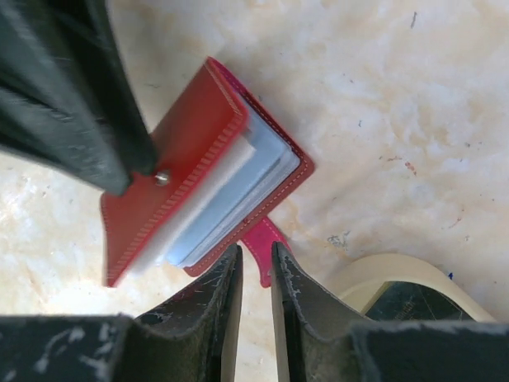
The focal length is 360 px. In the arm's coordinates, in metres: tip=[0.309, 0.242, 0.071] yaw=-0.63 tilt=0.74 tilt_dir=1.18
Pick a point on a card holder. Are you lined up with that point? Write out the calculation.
Card holder: at (200, 127)
Going straight down, the gripper lands at: (280, 221)
Gap right in the image ≈ -0.025 m
Gap up in the image ≈ 0.050 m
Image right, in the arm's axes = (cos(yaw), sin(yaw)) = (cos(-0.63), sin(-0.63)) = (0.808, -0.589)
Image up, in the arm's axes = (-sin(yaw), cos(yaw)) = (0.589, 0.808)
Move = gap right * image right + gap up * image up = -0.025 * (0.808, -0.589) + 0.050 * (0.589, 0.808) = (0.009, 0.055) m
Goal = tip + move = (0.309, 0.242) + (0.009, 0.055) = (0.318, 0.297) m
Distance to move = sqrt(0.009^2 + 0.055^2) = 0.056 m
Lined up (within 0.02 m)? 0.056 >= 0.02, so no
